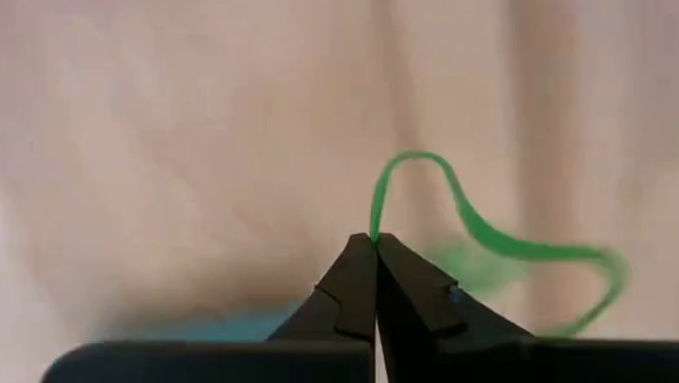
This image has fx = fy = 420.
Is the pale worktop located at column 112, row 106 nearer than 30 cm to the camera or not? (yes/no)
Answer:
yes
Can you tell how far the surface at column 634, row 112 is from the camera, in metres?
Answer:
0.173 m
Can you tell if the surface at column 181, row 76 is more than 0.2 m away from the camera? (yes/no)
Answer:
no
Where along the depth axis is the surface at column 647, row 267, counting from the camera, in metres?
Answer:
0.199 m
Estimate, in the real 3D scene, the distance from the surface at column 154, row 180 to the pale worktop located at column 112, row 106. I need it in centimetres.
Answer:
3.6 cm
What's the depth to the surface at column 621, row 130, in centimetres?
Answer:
17.6 cm
